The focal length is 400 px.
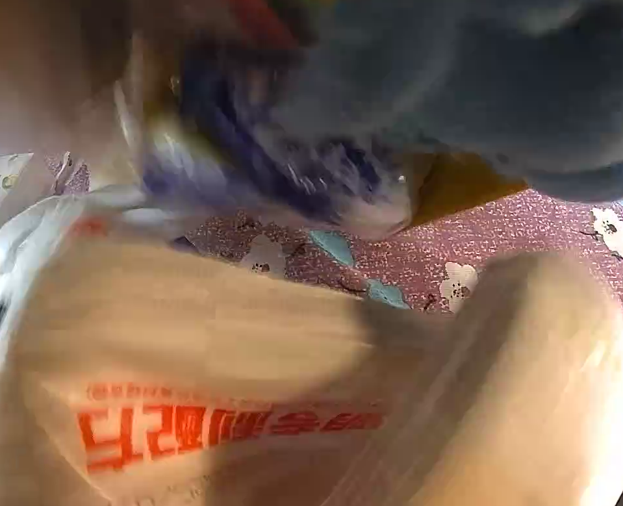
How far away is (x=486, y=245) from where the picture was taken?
136 mm

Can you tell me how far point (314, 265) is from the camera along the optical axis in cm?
13.3

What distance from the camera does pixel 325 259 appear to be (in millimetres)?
135

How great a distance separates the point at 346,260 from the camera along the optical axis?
13.4cm

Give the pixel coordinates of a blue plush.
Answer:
(503, 4)

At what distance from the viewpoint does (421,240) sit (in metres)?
0.137

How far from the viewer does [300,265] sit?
0.439 feet
